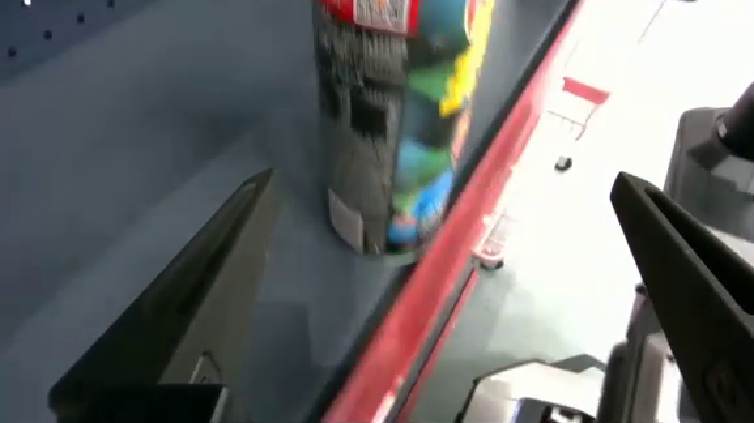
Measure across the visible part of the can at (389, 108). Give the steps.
Actual size: about 5.9 cm
Edge pixels: (320, 108), (469, 108)
Apparent size = 469 - 320 = 149 px
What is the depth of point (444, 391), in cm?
110.9
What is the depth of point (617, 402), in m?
0.382
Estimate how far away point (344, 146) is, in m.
0.175
